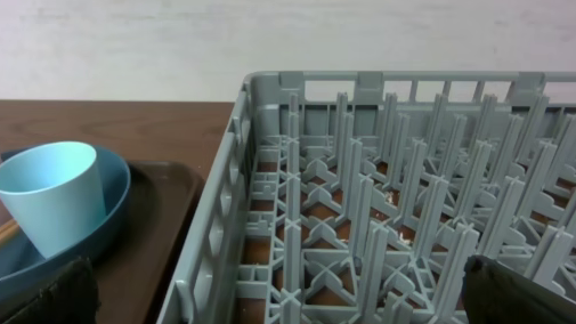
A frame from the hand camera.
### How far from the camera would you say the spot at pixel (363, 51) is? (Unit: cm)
That's 56.8 centimeters.

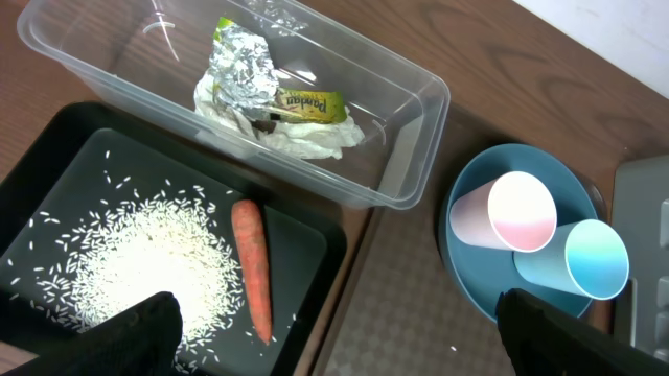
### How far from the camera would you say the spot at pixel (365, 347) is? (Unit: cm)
That's 33.9 centimeters.

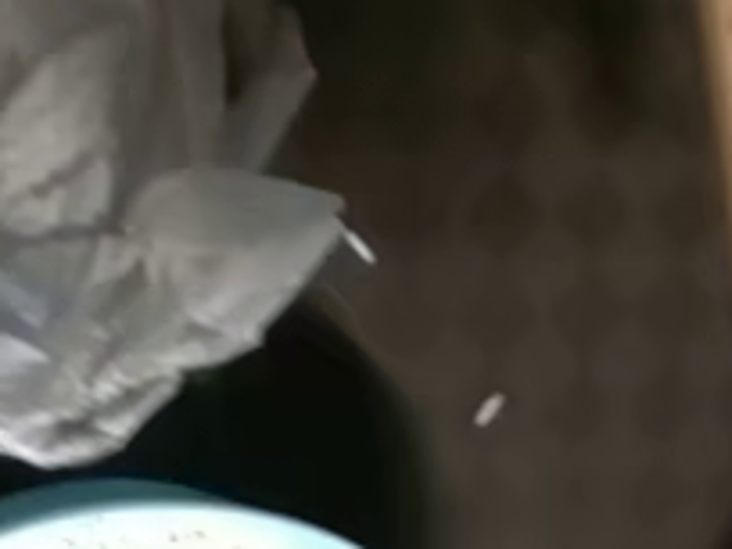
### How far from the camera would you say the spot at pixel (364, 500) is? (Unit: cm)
That's 21.0 centimeters.

